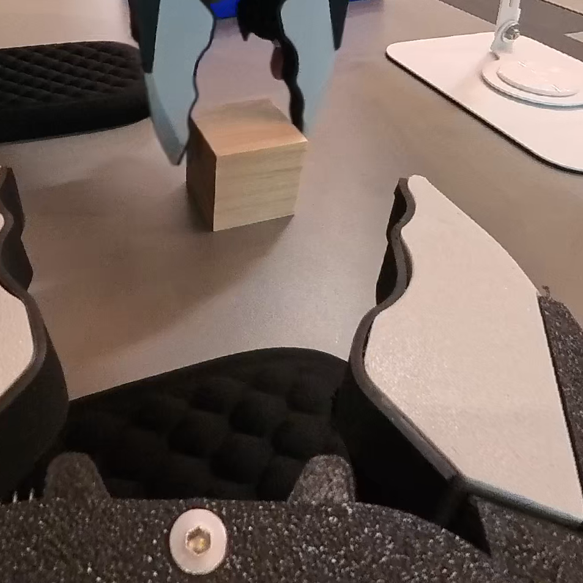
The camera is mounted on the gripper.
### Quick one: the surface at [490, 304] or the surface at [392, 128], which is farther out from the camera?
the surface at [392, 128]

### What distance is the surface at [69, 232] from the camera at?
approx. 25.0 cm

### does the surface at [48, 560] sit closer to the lens than the white stand at pixel [557, 103] does
Reply YES or NO.
YES

### How far is the surface at [234, 121] from me, looking through this camera?
approx. 25.4 cm

### Checking: how far is the surface at [293, 174] from my camera right now?
approx. 26.4 cm

### Give me the depth of the surface at [285, 213].
approx. 28.4 cm

### Distance between the white stand at pixel [557, 103] and the surface at [293, 174] please
approx. 26.3 cm

